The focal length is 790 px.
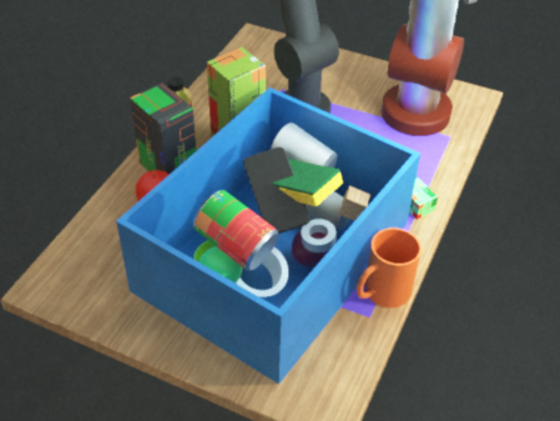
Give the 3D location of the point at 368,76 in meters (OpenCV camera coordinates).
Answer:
(0.191, -0.289, 1.716)

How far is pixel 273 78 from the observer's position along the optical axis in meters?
1.707

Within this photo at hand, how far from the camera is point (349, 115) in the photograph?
1.623m

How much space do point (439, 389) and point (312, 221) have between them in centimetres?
95.1

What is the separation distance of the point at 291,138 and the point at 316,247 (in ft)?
0.678

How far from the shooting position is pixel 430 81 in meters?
1.494

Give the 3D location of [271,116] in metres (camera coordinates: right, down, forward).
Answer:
(-0.016, -0.171, 1.437)

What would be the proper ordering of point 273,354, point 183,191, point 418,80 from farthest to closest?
point 418,80
point 183,191
point 273,354

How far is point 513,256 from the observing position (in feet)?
7.787

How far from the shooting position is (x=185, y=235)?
1.357 metres

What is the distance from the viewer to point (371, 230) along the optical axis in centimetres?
124.2

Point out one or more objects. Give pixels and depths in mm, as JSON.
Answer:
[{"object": "box", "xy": [162, 129], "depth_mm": 1361}, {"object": "phone", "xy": [270, 194], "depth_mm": 1288}, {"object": "can", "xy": [235, 230], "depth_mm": 1136}]

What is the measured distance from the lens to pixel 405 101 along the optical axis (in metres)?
1.566

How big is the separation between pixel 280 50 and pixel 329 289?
52.0 cm

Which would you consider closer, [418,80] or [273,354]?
[273,354]

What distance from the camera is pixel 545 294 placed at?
2.279 m

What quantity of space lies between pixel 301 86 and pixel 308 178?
30.9 cm
